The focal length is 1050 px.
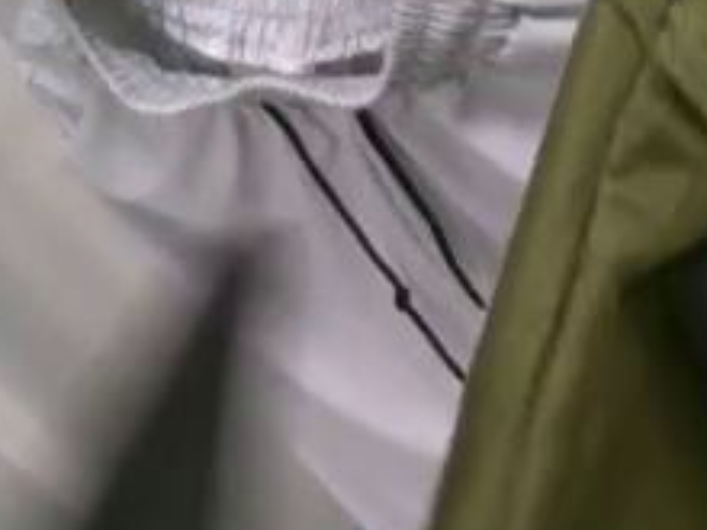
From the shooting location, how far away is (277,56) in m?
0.446

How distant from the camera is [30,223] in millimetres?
1050

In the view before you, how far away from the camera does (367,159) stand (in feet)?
1.511

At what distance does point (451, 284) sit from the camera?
0.510 metres

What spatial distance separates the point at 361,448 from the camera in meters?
0.604

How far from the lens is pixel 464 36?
1.283 feet

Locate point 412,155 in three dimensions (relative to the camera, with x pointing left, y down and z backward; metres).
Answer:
(-0.026, -0.047, -0.453)

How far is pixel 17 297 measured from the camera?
1067 mm

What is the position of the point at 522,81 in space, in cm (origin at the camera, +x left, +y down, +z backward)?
(-6.6, -7.1, -40.8)

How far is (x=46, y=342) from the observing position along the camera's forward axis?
1.099 m

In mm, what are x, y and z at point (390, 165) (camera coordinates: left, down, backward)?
(-17, -43, -460)

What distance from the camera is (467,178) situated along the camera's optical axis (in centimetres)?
45.4
